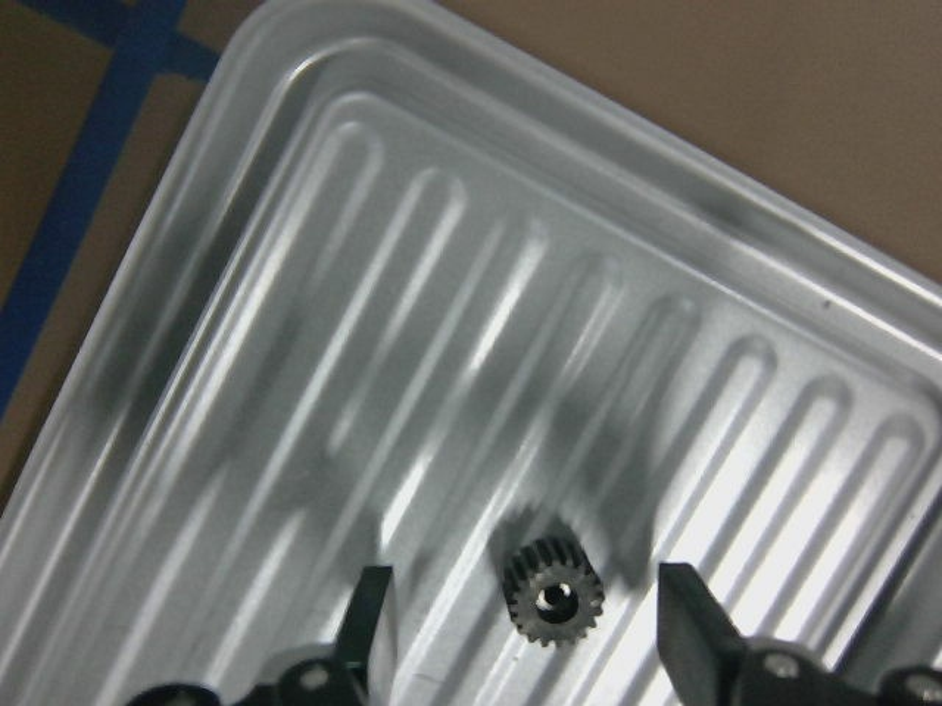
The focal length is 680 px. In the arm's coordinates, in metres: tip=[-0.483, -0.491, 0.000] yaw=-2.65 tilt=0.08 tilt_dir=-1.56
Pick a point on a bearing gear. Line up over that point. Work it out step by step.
Bearing gear: at (554, 594)
Spot straight below the gripper: (524, 599)
Offset right in the picture ≈ 0.005 m
Offset up in the picture ≈ 0.004 m
Picture right, in the arm's axes = (cos(yaw), sin(yaw)) = (cos(-2.65), sin(-2.65)) = (-0.882, -0.472)
Picture up, in the arm's axes = (-sin(yaw), cos(yaw)) = (0.472, -0.882)
Move = offset right × picture right + offset up × picture up = 0.005 × (-0.882, -0.472) + 0.004 × (0.472, -0.882) = (-0.003, -0.006) m
Target = tip + move = (-0.483, -0.491) + (-0.003, -0.006) = (-0.486, -0.497) m
Length of the move = √((-0.003)² + (-0.006)²) = 0.007 m
Lined up to begin with (within 0.02 m)? 0.007 < 0.02, so yes
